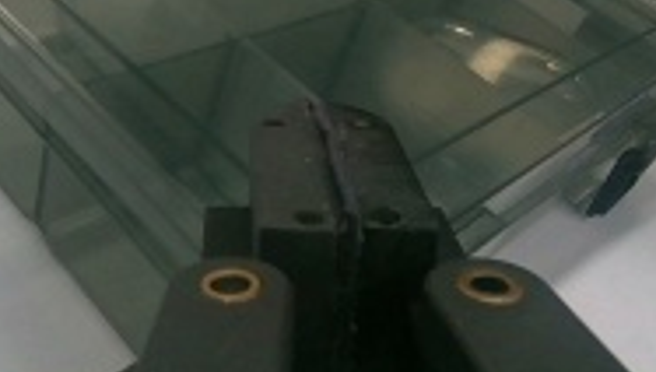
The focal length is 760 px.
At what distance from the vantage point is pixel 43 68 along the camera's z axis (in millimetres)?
134

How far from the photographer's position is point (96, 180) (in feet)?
0.431

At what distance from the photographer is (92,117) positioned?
131 mm

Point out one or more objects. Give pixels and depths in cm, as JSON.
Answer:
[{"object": "compartment box", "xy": [229, 1], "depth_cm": 18.0}]

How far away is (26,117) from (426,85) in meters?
0.101

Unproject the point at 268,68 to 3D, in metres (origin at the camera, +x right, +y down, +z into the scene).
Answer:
(-0.013, -0.026, 0.165)

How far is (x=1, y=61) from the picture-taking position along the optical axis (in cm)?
13.9

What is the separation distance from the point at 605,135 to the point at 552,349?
144mm

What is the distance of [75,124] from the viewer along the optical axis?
13.2 centimetres

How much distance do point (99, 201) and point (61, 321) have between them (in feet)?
0.101

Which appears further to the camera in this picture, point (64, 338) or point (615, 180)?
point (615, 180)

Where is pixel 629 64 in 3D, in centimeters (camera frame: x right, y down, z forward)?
(8.2, -3.4, 22.1)

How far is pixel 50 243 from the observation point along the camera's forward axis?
0.156 metres

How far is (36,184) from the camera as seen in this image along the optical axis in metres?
0.152

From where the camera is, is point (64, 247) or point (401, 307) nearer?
point (401, 307)

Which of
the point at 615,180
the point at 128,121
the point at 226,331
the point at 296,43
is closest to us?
the point at 226,331

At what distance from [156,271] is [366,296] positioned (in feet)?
0.211

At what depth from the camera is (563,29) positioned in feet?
0.762
